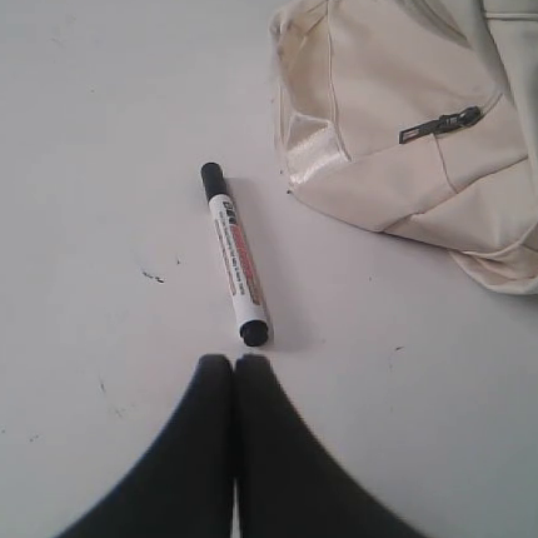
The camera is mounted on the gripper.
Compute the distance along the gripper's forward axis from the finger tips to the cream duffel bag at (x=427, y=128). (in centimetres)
Approx. 24 centimetres.

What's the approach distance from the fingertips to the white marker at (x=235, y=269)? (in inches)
Looks like 8 inches.

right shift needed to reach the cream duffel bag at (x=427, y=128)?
yes

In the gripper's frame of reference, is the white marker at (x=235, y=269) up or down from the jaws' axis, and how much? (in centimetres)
It's 6 centimetres down in the gripper's frame.

